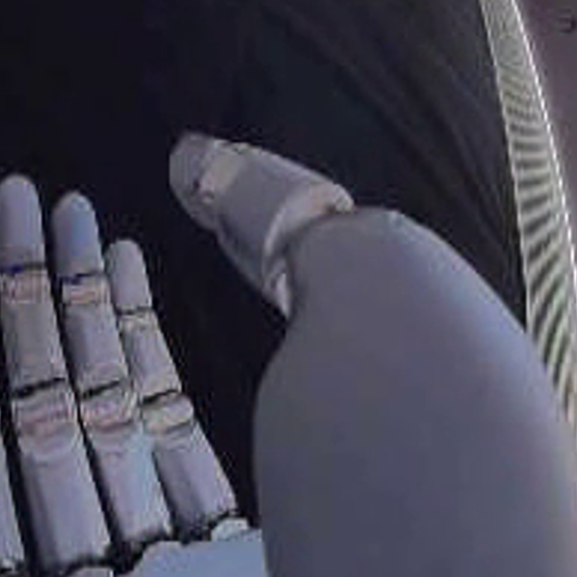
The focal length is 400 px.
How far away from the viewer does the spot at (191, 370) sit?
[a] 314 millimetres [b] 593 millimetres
[b] 593 millimetres

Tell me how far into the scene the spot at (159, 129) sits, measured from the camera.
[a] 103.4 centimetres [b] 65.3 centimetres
[b] 65.3 centimetres

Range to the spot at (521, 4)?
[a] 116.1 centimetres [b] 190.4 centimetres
[b] 190.4 centimetres

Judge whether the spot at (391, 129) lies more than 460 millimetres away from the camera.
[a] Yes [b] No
[a] Yes

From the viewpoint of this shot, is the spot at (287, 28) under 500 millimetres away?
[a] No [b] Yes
[a] No

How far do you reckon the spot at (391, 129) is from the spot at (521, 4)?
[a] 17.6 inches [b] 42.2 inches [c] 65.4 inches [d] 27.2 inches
[c] 65.4 inches

